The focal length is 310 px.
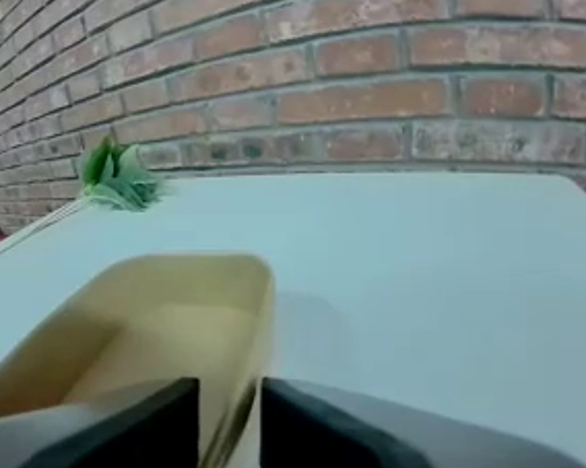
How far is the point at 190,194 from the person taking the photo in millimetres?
437

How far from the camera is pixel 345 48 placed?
363 millimetres

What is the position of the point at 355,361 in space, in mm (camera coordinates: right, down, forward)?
(37, 72, 173)

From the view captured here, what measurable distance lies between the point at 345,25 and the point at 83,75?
0.508m

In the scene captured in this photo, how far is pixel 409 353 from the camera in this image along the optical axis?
173mm

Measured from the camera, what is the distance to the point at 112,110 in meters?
0.511

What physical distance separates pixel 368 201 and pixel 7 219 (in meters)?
1.316

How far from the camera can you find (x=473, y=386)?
14.8cm

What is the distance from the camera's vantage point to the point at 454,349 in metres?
0.171

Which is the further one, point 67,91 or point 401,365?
point 67,91

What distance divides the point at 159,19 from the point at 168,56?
63 millimetres

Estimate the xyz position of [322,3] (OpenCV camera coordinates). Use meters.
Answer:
(0.048, -0.287, 0.342)

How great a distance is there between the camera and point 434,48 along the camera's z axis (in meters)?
0.334

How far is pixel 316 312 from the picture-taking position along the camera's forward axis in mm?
210

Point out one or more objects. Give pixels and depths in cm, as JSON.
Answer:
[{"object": "bench", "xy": [496, 302], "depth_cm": 19.7}]

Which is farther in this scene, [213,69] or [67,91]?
[67,91]

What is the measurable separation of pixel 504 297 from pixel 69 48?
0.771 meters
